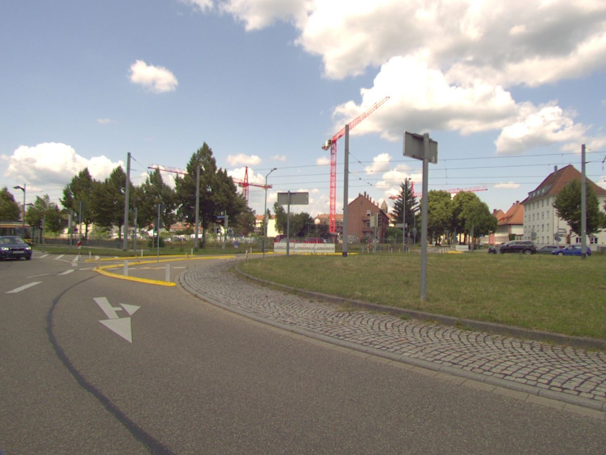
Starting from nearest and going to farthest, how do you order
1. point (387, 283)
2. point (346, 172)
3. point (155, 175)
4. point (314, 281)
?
point (387, 283)
point (314, 281)
point (346, 172)
point (155, 175)

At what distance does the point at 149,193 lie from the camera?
6661 cm

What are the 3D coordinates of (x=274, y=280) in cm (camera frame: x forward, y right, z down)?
(1210, -78, 142)

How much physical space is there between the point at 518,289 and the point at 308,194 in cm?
1787

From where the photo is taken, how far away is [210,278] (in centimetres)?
1419

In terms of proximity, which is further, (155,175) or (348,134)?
(155,175)

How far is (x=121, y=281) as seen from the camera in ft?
46.7

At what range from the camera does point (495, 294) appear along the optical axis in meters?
8.93

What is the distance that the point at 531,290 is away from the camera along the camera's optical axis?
9773 millimetres

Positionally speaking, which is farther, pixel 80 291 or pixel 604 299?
pixel 80 291

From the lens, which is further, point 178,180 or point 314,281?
point 178,180

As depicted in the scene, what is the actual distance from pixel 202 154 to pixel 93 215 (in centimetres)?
2343

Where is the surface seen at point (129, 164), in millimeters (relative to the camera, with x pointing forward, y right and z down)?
(38099, -15151, -5369)

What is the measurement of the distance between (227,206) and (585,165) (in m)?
43.4

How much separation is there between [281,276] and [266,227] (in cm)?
4425

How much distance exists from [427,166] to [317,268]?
822 centimetres

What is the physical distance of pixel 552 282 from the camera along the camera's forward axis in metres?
11.0

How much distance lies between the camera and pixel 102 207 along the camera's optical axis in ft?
236

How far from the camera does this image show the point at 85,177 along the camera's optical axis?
79.4m

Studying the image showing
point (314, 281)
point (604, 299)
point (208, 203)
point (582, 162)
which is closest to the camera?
point (604, 299)

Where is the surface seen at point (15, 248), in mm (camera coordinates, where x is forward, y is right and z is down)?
(29371, -19128, 1332)

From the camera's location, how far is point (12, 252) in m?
29.4

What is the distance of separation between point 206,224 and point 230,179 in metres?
7.28
